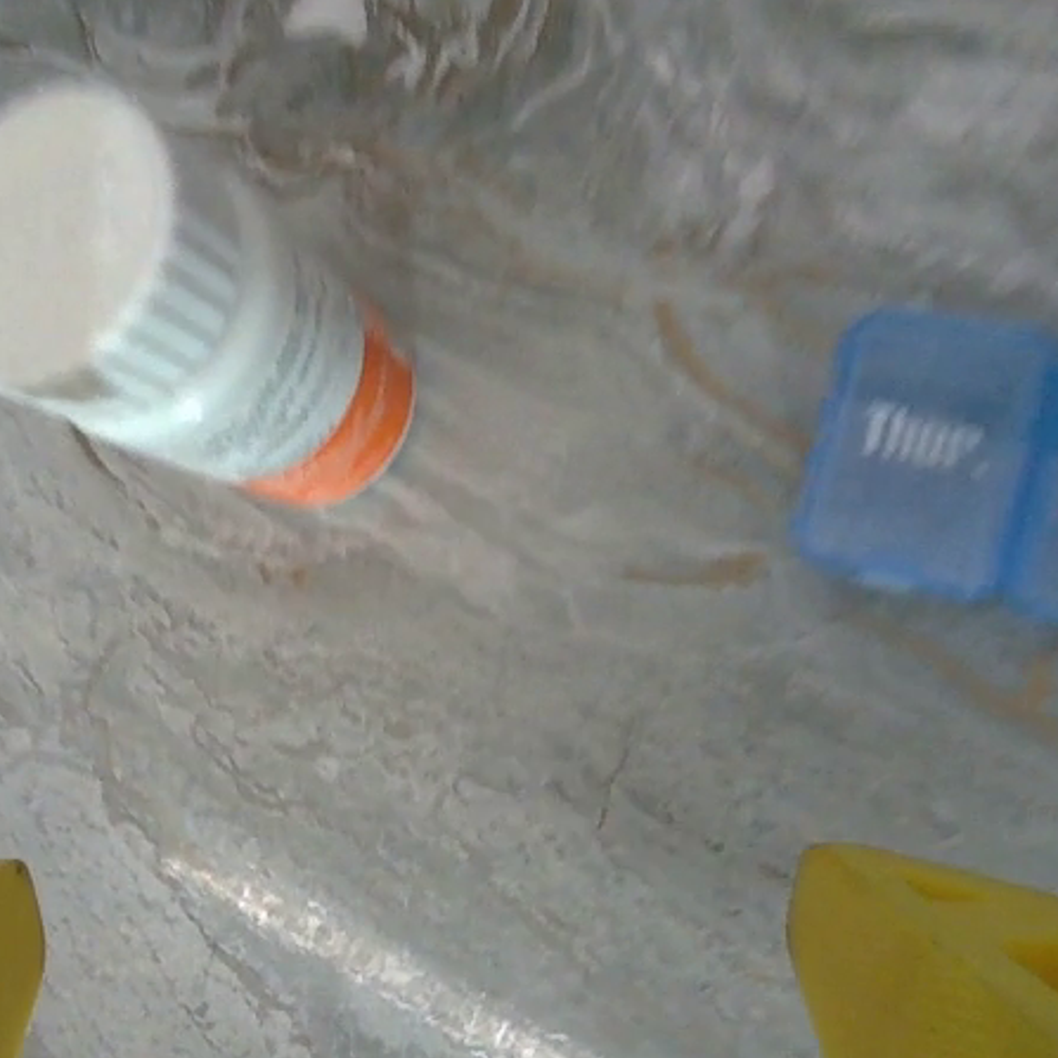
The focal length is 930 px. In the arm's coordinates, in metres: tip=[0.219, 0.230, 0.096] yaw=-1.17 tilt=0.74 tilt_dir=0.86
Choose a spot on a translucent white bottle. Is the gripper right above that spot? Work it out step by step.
Translucent white bottle: at (110, 280)
Spot straight below the gripper: (576, 829)
Error right in the picture ≈ -0.035 m
Error up in the picture ≈ 0.070 m
Picture right, in the arm's axes = (cos(yaw), sin(yaw)) = (cos(-1.17), sin(-1.17)) = (0.390, -0.921)
Picture up, in the arm's axes = (-sin(yaw), cos(yaw)) = (0.921, 0.390)
Move = error right × picture right + error up × picture up = -0.035 × (0.390, -0.921) + 0.070 × (0.921, 0.390) = (0.051, 0.060) m
Goal = tip + move = (0.219, 0.230) + (0.051, 0.060) = (0.270, 0.290) m
Distance to move = √(0.051² + 0.060²) = 0.079 m
Lined up (within 0.02 m)? 0.079 ≥ 0.02, so no
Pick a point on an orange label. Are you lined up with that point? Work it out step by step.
Orange label: at (363, 446)
Spot straight below the gripper: (576, 829)
Error right in the picture ≈ -0.032 m
Error up in the picture ≈ 0.069 m
Picture right, in the arm's axes = (cos(yaw), sin(yaw)) = (cos(-1.17), sin(-1.17)) = (0.390, -0.921)
Picture up, in the arm's axes = (-sin(yaw), cos(yaw)) = (0.921, 0.390)
Move = error right × picture right + error up × picture up = -0.032 × (0.390, -0.921) + 0.069 × (0.921, 0.390) = (0.051, 0.056) m
Goal = tip + move = (0.219, 0.230) + (0.051, 0.056) = (0.270, 0.286) m
Distance to move = √(0.051² + 0.056²) = 0.076 m
Lined up (within 0.02 m)? 0.076 ≥ 0.02, so no
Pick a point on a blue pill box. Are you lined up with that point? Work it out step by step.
Blue pill box: at (919, 457)
Spot straight below the gripper: (576, 829)
Error right in the picture ≈ 0.058 m
Error up in the picture ≈ 0.054 m
Picture right, in the arm's axes = (cos(yaw), sin(yaw)) = (cos(-1.17), sin(-1.17)) = (0.390, -0.921)
Picture up, in the arm's axes = (-sin(yaw), cos(yaw)) = (0.921, 0.390)
Move = error right × picture right + error up × picture up = 0.058 × (0.390, -0.921) + 0.054 × (0.921, 0.390) = (0.072, -0.032) m
Goal = tip + move = (0.219, 0.230) + (0.072, -0.032) = (0.291, 0.198) m
Distance to move = √(0.072² + (-0.032)²) = 0.079 m
Lined up (within 0.02 m)? 0.079 ≥ 0.02, so no
